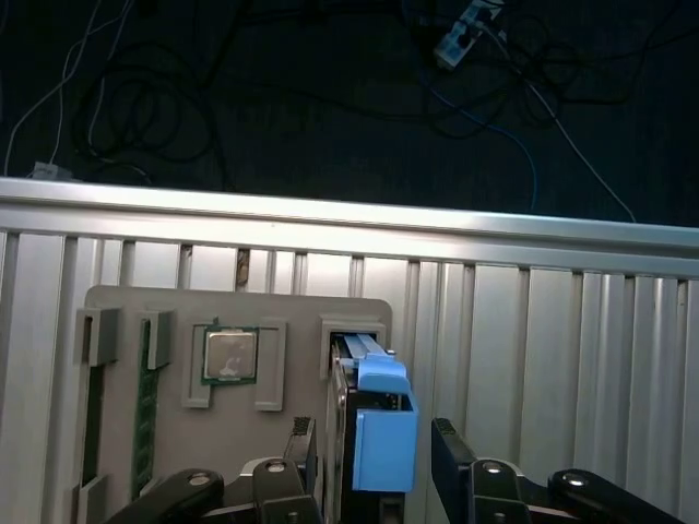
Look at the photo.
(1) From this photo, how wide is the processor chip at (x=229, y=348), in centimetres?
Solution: 3.3 centimetres
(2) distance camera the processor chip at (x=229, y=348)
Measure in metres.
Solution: 0.281 metres
